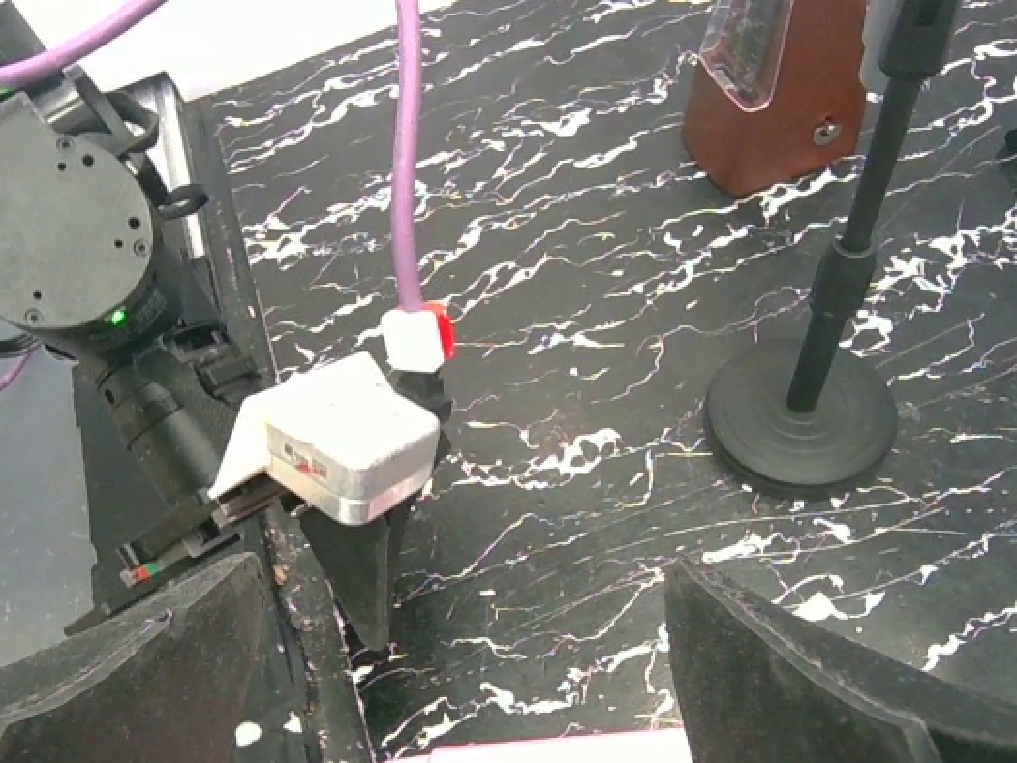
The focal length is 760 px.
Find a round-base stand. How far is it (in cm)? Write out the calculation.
Pixel: (787, 454)
Opposite edges: (707, 396), (890, 445)
Span in pixels = sqrt((890 - 707)^2 + (445 - 396)^2) = 189 px
Actual span ≈ 10.6 cm
Distance from the camera = focal length * actual span / span in pixels = 760 * 10.6 / 189 = 42.6 cm
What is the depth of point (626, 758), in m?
0.359
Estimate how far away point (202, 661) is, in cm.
11.5
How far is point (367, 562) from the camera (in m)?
0.358
